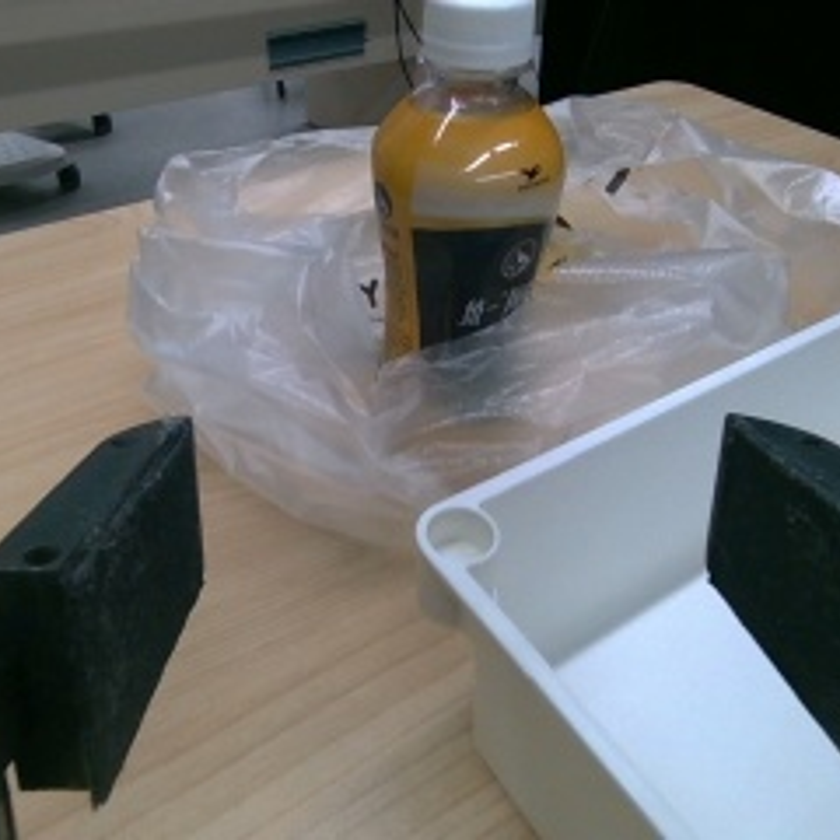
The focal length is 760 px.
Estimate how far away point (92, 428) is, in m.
0.32
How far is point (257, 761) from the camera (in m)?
0.21
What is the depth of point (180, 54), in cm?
133.7
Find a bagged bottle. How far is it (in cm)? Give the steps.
Position in the image: (467, 194)
Edges: (372, 180), (565, 180)
Apparent size = 565 - 372 = 193 px
Real size: about 5.6 cm
Distance = focal length * real size / apparent size = 760 * 5.6 / 193 = 22.1 cm
